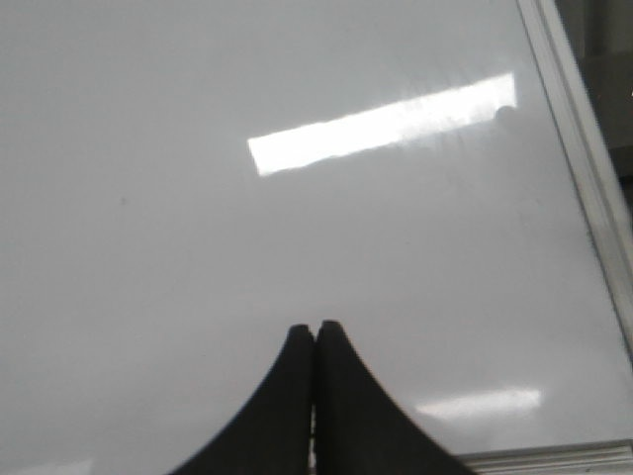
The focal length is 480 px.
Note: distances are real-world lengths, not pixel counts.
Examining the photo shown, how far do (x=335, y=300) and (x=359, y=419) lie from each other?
0.173 metres

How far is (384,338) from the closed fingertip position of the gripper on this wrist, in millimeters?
127

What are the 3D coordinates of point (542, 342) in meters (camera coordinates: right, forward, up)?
(0.103, 0.226, -0.054)

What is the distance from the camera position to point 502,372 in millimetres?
225

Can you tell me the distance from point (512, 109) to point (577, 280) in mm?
97

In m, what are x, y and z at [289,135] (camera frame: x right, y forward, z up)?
(-0.018, 0.285, 0.054)

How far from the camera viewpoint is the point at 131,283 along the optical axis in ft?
0.879

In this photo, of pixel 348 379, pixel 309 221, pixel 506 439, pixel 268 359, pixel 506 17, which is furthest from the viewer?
pixel 506 17

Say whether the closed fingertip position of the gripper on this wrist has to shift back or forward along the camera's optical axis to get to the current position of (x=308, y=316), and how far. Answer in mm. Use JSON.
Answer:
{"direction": "forward", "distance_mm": 130}

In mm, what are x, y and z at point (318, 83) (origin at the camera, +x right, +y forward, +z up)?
(-1, 294, 87)

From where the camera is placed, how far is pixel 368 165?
270 millimetres

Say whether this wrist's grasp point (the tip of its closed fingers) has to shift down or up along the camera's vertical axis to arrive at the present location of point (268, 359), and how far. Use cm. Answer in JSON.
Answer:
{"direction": "down", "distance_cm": 3.5}

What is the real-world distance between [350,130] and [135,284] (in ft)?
0.487

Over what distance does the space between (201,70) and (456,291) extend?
20.6 centimetres

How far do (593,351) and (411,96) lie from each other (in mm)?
161

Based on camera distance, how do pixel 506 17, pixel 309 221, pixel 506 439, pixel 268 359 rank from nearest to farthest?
pixel 506 439
pixel 268 359
pixel 309 221
pixel 506 17

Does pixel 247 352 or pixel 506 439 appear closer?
pixel 506 439

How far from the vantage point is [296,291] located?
253 mm

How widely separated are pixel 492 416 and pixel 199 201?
0.187 metres

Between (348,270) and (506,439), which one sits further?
(348,270)

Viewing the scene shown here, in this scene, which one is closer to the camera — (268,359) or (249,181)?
(268,359)

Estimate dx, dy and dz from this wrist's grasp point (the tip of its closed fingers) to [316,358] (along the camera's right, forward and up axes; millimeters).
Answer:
(-2, -22, 6)

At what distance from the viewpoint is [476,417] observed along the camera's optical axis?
0.221 meters

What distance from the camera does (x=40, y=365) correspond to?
261 millimetres

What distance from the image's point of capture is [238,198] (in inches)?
10.86

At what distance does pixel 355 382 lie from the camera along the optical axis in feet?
0.283

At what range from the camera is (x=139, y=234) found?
277 mm
